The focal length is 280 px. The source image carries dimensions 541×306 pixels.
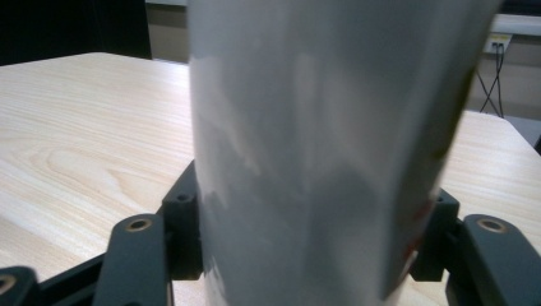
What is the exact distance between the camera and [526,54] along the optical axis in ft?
3.596

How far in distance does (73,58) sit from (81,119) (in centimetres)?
34.4

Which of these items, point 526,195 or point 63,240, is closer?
point 63,240

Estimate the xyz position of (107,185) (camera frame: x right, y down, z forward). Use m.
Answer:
(-0.127, 0.026, 0.216)

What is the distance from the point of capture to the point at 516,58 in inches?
43.63

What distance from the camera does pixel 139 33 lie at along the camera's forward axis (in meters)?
1.219

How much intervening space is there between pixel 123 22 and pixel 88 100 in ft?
3.175

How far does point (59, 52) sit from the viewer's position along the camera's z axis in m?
0.936

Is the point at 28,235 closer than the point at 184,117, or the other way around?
the point at 28,235

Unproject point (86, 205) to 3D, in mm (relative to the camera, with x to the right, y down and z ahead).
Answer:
(-129, 37, 194)

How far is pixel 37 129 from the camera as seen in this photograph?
290 millimetres

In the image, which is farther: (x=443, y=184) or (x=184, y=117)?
(x=184, y=117)

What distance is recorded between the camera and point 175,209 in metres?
0.069

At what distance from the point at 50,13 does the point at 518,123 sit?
175.6 centimetres

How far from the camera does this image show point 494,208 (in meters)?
0.220

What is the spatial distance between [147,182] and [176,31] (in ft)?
5.811

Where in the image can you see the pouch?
(319, 153)

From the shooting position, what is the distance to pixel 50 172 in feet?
0.739
